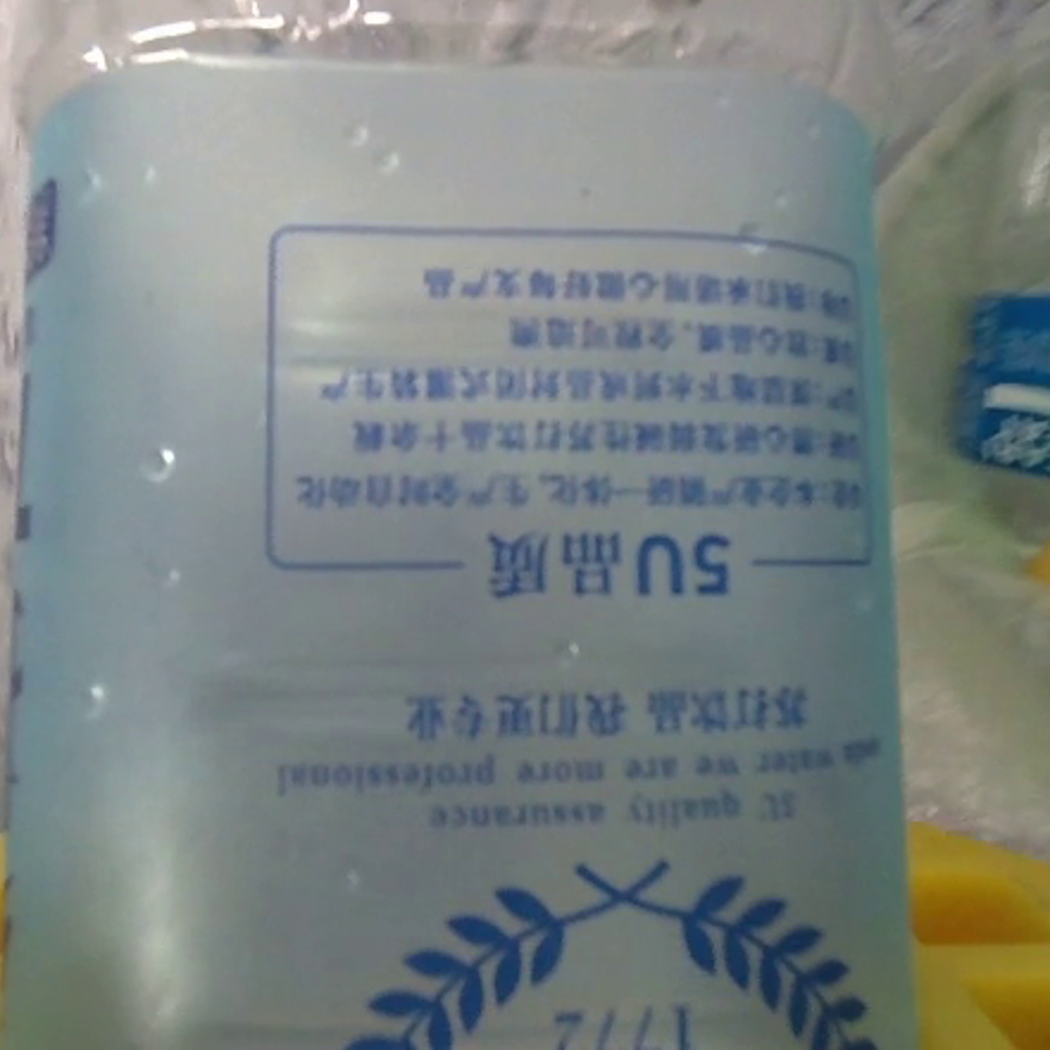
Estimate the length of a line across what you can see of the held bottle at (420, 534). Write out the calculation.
Physical size ≈ 5.7 cm
Opposite edges: (17, 534), (889, 534)
Apparent size = 889 − 17 = 872 px
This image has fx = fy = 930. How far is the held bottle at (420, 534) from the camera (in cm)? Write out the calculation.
Distance from the camera = focal length × physical size ÷ apparent size = 930 × 5.7 ÷ 872 = 6.1 cm
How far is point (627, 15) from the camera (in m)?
0.062
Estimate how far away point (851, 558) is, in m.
0.059
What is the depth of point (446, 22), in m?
0.061
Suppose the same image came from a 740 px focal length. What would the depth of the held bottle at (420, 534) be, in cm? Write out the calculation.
Distance from the camera = focal length × physical size ÷ apparent size = 740 × 5.7 ÷ 872 = 4.8 cm
